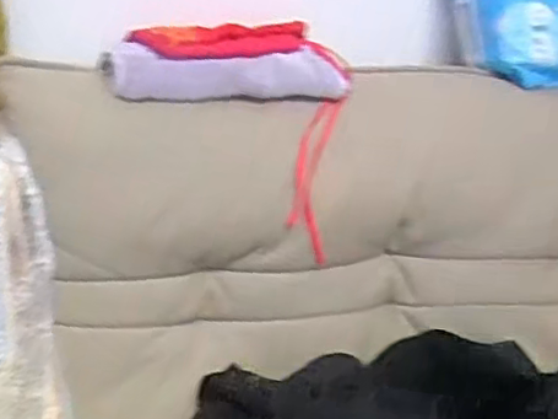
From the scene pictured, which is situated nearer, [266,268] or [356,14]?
[266,268]

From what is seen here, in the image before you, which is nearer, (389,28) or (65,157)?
(65,157)

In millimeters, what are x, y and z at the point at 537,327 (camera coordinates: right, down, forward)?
(353, 160, 1082)

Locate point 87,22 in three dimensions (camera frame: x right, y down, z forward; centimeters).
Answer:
(-34.8, -33.8, 130.1)

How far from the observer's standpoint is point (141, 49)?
3.121ft

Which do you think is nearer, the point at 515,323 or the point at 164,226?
the point at 164,226

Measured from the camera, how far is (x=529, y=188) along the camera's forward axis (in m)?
1.109

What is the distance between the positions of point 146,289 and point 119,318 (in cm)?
4.8

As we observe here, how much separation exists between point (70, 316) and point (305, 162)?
358mm

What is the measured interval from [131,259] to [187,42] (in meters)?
0.291

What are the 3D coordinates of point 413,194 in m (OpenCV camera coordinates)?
(0.179, -0.022, 1.027)

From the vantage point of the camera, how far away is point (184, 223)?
94.2 centimetres

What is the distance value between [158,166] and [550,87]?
2.031 feet

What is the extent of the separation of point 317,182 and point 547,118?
41.9cm

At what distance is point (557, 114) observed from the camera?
1176 millimetres

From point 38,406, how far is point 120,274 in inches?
7.07

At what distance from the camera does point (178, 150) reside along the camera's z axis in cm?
95.0

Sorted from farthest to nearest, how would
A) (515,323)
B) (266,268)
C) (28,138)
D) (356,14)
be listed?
(356,14) > (515,323) > (266,268) > (28,138)

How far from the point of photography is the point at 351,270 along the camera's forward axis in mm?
993

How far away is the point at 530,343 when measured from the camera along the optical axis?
1078mm

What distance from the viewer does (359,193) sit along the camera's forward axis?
987 mm

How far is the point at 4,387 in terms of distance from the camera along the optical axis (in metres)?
0.805

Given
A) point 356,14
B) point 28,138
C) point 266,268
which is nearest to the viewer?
point 28,138
